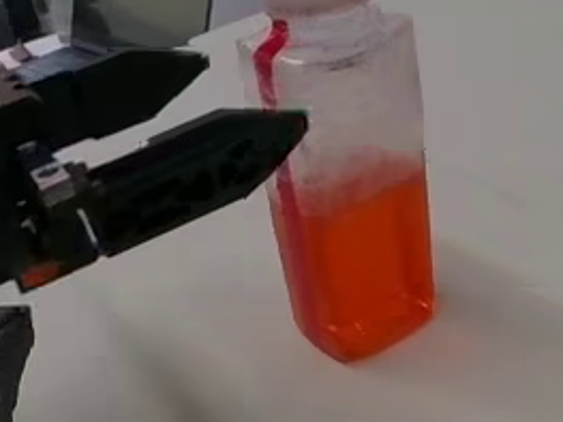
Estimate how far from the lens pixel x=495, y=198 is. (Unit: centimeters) The depth is 42.7 centimeters.
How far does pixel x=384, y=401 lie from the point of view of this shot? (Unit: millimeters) Depth: 319 millimeters.
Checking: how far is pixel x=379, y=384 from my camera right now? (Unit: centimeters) The camera is 32.7 centimeters from pixel x=379, y=384.
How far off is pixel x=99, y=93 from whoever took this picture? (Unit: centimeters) Around 27.3 centimeters.
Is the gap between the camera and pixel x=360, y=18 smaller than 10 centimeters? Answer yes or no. no
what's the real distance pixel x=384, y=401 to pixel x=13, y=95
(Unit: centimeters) I'd say 17.6 centimeters.
